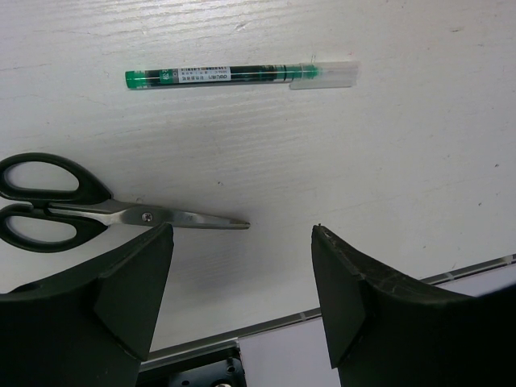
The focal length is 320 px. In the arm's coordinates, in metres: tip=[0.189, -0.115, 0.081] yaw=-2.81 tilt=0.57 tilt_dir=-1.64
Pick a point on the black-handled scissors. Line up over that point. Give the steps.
Black-handled scissors: at (89, 209)
Where the gripper would land: (218, 184)
Error right in the image ≈ -0.083 m
Error up in the image ≈ -0.007 m
Image right, in the arm's axes = (cos(yaw), sin(yaw)) = (cos(-2.81), sin(-2.81)) = (-0.946, -0.326)
Image up, in the arm's axes = (-sin(yaw), cos(yaw)) = (0.326, -0.946)
Move = error right × image right + error up × image up = -0.083 × (-0.946, -0.326) + (-0.007) × (0.326, -0.946) = (0.076, 0.034) m
Goal = tip + move = (0.189, -0.115) + (0.076, 0.034) = (0.265, -0.081) m
Distance to move = √(0.076² + 0.034²) = 0.083 m
Lined up to begin with (within 0.02 m)? 0.083 ≥ 0.02, so no
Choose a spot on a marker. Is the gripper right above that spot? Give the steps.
Marker: at (332, 74)
Where the gripper would land: (218, 184)
Error right in the image ≈ 0.075 m
Error up in the image ≈ 0.070 m
Image right, in the arm's axes = (cos(yaw), sin(yaw)) = (cos(-2.81), sin(-2.81)) = (-0.946, -0.326)
Image up, in the arm's axes = (-sin(yaw), cos(yaw)) = (0.326, -0.946)
Move = error right × image right + error up × image up = 0.075 × (-0.946, -0.326) + 0.070 × (0.326, -0.946) = (-0.048, -0.091) m
Goal = tip + move = (0.189, -0.115) + (-0.048, -0.091) = (0.141, -0.206) m
Distance to move = √((-0.048)² + (-0.091)²) = 0.103 m
Lined up (within 0.02 m)? 0.103 ≥ 0.02, so no
